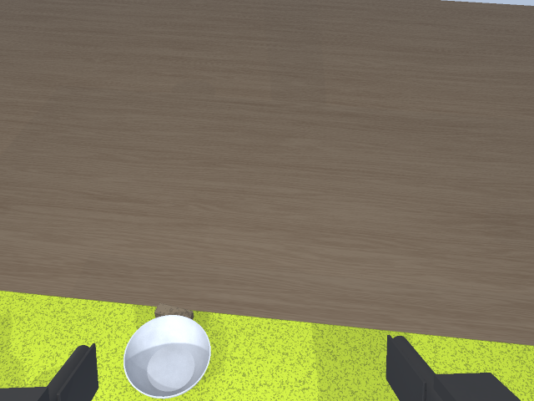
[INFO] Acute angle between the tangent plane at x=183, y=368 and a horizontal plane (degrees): 0
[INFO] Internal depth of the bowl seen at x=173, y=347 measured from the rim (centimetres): 4
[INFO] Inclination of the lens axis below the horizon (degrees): 44
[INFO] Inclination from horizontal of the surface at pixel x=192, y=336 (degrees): 60
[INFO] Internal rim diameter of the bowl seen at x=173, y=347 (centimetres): 10
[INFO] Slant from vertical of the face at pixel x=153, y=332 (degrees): 28
